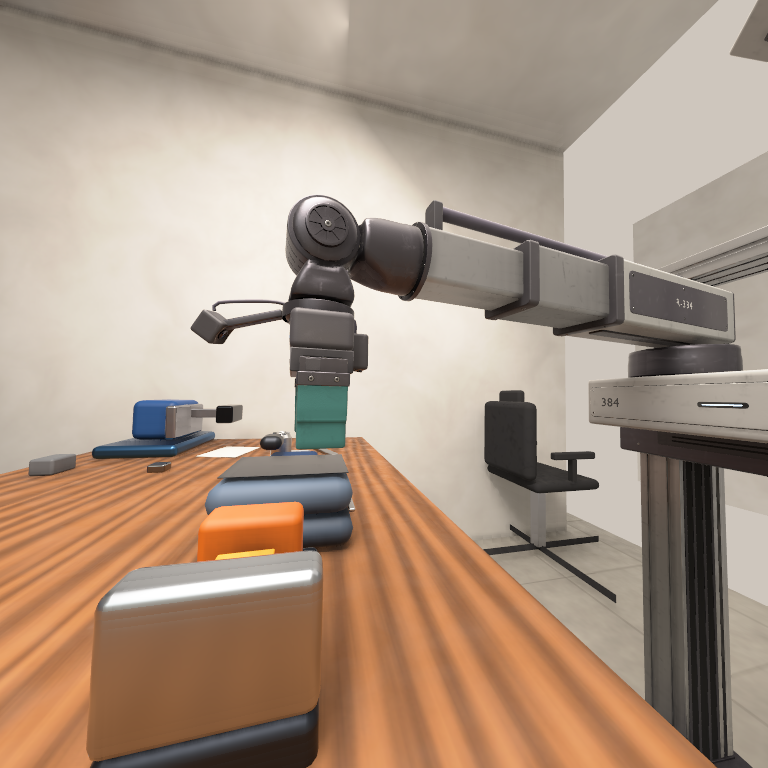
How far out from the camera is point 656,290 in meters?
0.413

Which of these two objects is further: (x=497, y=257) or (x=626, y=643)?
(x=626, y=643)

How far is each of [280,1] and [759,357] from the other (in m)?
4.475

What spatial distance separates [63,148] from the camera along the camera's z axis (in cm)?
151.5

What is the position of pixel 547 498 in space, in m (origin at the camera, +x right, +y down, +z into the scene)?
(1.234, 0.864, 2.132)

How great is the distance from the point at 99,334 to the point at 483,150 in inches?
109.60

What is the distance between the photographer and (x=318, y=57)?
1678 millimetres

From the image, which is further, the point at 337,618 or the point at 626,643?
the point at 626,643

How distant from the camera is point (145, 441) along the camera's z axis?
1.175 m

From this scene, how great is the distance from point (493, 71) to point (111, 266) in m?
2.516

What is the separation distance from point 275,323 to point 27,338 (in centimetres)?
120.5

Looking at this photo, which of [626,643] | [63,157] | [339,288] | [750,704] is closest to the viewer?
[339,288]

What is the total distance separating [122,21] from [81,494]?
8.142 feet

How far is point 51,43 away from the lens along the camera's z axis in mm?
1520

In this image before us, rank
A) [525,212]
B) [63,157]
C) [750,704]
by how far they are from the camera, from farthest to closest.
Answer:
[525,212] → [63,157] → [750,704]

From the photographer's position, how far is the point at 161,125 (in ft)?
5.339

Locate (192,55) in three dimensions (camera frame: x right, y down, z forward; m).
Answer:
(-1.139, -1.953, 1.680)

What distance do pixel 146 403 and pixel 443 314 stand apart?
68.19 inches

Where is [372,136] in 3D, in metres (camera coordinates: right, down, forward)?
(-0.078, -1.683, 1.920)

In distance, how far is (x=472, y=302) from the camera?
14.23 inches

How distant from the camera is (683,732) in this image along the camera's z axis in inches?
22.88

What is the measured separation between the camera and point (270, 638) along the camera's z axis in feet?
0.631

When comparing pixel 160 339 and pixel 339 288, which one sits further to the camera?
pixel 160 339
